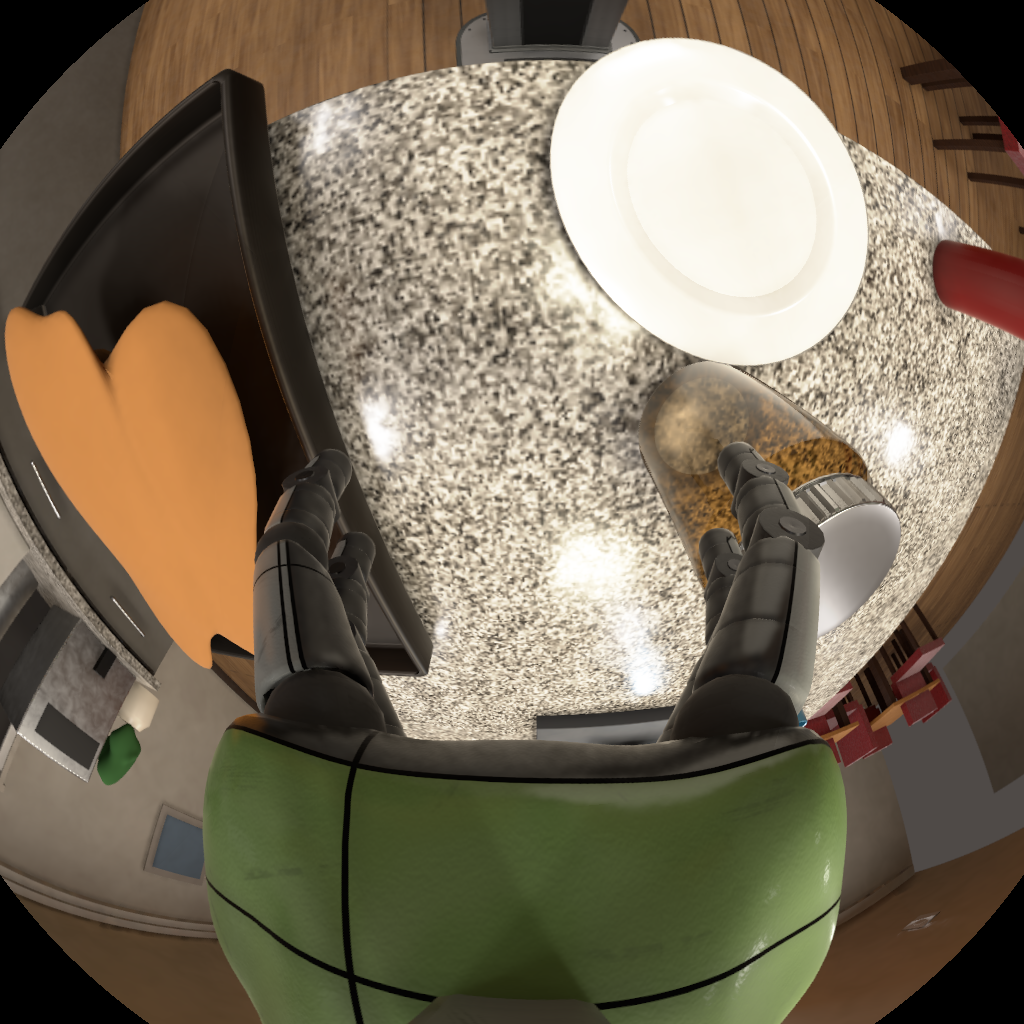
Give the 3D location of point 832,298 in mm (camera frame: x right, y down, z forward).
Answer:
(249, -166, 184)

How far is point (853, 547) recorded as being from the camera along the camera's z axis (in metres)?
0.119

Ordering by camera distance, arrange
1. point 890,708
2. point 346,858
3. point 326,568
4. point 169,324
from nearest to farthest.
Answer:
point 346,858
point 326,568
point 169,324
point 890,708

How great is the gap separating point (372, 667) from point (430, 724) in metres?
0.680

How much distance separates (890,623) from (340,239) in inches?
40.13

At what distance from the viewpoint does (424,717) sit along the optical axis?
0.628m

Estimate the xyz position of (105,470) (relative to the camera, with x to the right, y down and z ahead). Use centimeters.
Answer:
(-29.5, -3.0, 15.9)

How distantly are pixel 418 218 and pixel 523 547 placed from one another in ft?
0.967

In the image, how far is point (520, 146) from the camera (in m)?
0.164

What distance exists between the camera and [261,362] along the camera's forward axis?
24.7cm

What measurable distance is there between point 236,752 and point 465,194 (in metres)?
0.284

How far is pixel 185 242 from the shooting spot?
0.571 ft

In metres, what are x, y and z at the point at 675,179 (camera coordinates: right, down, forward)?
(0.108, -0.221, 0.165)

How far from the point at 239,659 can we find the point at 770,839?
12.439 feet

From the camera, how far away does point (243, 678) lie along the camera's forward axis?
112.40 inches

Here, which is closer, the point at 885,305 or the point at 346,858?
the point at 346,858

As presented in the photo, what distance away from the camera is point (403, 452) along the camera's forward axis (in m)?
0.305

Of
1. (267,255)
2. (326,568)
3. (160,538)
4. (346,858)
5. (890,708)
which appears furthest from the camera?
(890,708)

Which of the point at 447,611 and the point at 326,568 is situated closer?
the point at 326,568

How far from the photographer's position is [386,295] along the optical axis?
0.229m

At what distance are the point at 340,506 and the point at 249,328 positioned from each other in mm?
171

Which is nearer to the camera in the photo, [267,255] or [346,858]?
[346,858]

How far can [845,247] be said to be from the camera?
157 mm
